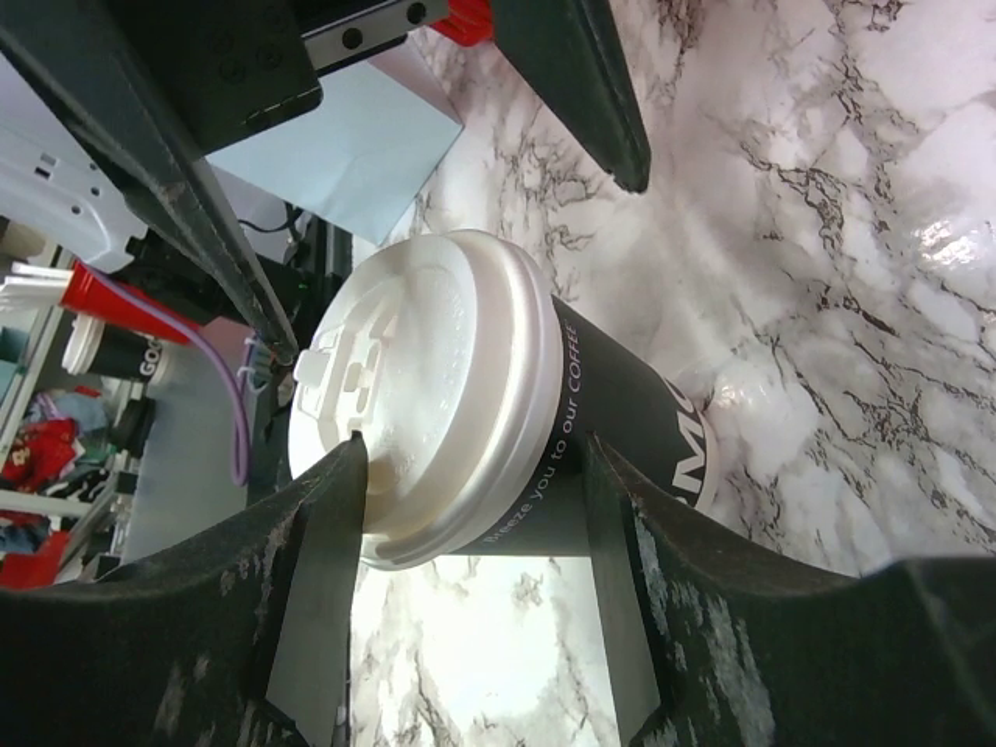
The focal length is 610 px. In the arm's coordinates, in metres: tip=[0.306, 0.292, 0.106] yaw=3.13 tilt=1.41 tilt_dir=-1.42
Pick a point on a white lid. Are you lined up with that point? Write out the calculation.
White lid: pixel (433, 357)
Where the gripper would land if it went straight down: (477, 457)
Offset right in the picture: about 0.007 m (measured in the arm's xy plane; from this camera angle, the point appears left of the landing spot)
Offset up in the picture: about 0.017 m
Picture right, in the arm's axes = (cos(yaw), sin(yaw)) = (cos(3.13), sin(3.13)) = (-1.000, 0.012)
Picture up, in the arm's axes = (-sin(yaw), cos(yaw)) = (-0.012, -1.000)
Move = offset right * picture right + offset up * picture up = 0.007 * (-1.000, 0.012) + 0.017 * (-0.012, -1.000) = (-0.007, -0.017) m
Goal = tip + move = (0.306, 0.292) + (-0.007, -0.017) = (0.299, 0.275) m
Length of the move = sqrt((-0.007)^2 + (-0.017)^2) = 0.018 m
Lined up (within 0.02 m)? 0.018 < 0.02, so yes
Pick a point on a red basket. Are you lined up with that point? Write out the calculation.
Red basket: pixel (469, 24)
Where the gripper would land if it went straight down: (477, 457)
Offset right in the picture: about -0.092 m
Offset up in the picture: about 0.352 m
Picture right, in the arm's axes = (cos(yaw), sin(yaw)) = (cos(3.13), sin(3.13)) = (-1.000, 0.012)
Picture up, in the arm's axes = (-sin(yaw), cos(yaw)) = (-0.012, -1.000)
Move = offset right * picture right + offset up * picture up = -0.092 * (-1.000, 0.012) + 0.352 * (-0.012, -1.000) = (0.088, -0.353) m
Goal = tip + move = (0.306, 0.292) + (0.088, -0.353) = (0.394, -0.061) m
Length of the move = sqrt(0.088^2 + (-0.353)^2) = 0.364 m
Lined up (within 0.02 m)? 0.364 >= 0.02, so no
